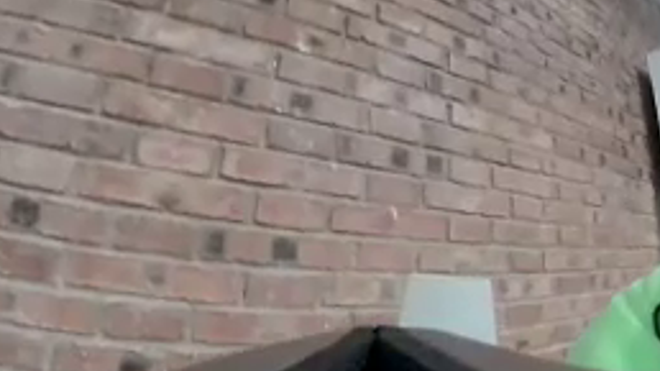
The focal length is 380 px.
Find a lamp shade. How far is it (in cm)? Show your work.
Position in the image: (448, 308)
Edges: (401, 293), (497, 312)
Span in pixels = √((497 − 401)² + (312 − 293)²) = 98 px
Physical span ≈ 12.8 cm
Depth = focal length × physical span ÷ span in pixels = 380 × 12.8 ÷ 98 = 49.6 cm
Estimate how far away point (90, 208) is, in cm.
44.1
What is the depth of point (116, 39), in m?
0.499
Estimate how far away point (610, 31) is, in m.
1.392
